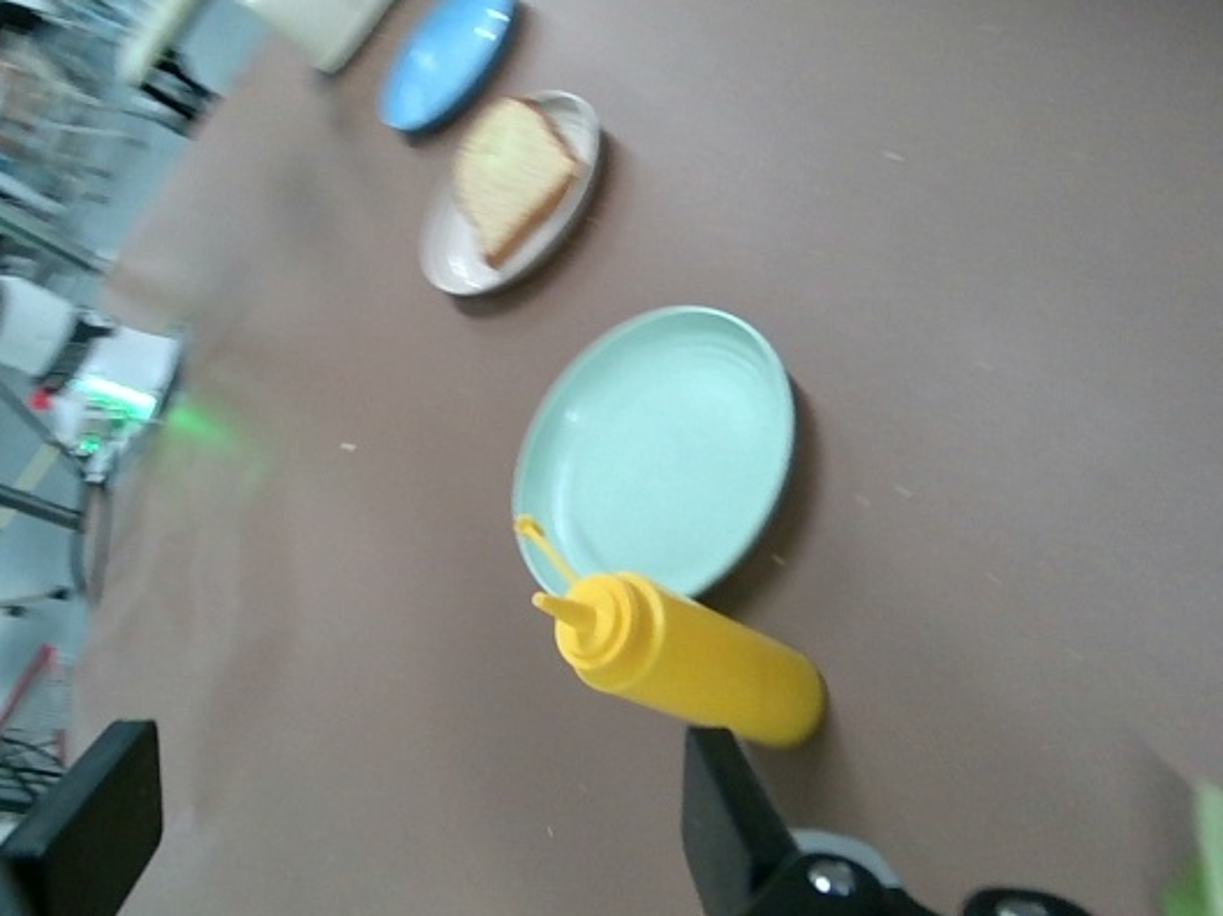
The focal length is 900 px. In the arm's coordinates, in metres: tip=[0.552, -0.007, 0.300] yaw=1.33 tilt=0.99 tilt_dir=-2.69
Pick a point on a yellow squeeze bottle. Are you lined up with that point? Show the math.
Yellow squeeze bottle: pixel (639, 641)
Spot straight below the gripper: (999, 871)
Offset right in the image: about -0.060 m
Offset up in the image: about 0.074 m
Image right, in the arm's axes = (cos(yaw), sin(yaw)) = (cos(1.33), sin(1.33)) = (0.238, 0.971)
Image up, in the arm's axes = (-sin(yaw), cos(yaw)) = (-0.971, 0.238)
Move = offset right * image right + offset up * image up = -0.060 * (0.238, 0.971) + 0.074 * (-0.971, 0.238) = (-0.086, -0.041) m
Target = tip + move = (0.552, -0.007) + (-0.086, -0.041) = (0.466, -0.048) m
Distance to move = sqrt((-0.086)^2 + (-0.041)^2) = 0.095 m
Lined up (within 0.02 m)? 0.095 >= 0.02, so no
